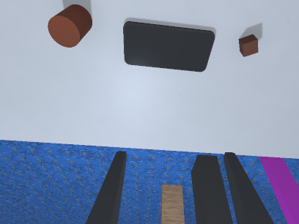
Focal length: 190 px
### does the gripper need to shift left to line up with the cylinder at [69, 26]
(Y/N)
Y

### How far off are the gripper fingertips from the phone at [167, 46]? Give it in inches. Round it. Answer in a sentence.
The gap from the gripper tips to the phone at [167, 46] is around 9 inches.

### Is the block at [248, 45] sitting left or right of the fingertips? Answer in a sentence.
The lateral correction needed for the block at [248, 45] is to the right.

### how much further forward from fingertips to the block at [248, 45]
Give it in inches. Round it. Answer in a sentence.
The axial distance from the jaws to the block at [248, 45] is 8 inches.

### Along the approach direction, how far is the cylinder at [69, 26] past the fingertips? Give it in inches. Round it. Answer in a sentence.
Along the gripper's pointing direction, the cylinder at [69, 26] lies ahead of the fingertips by 7 inches.

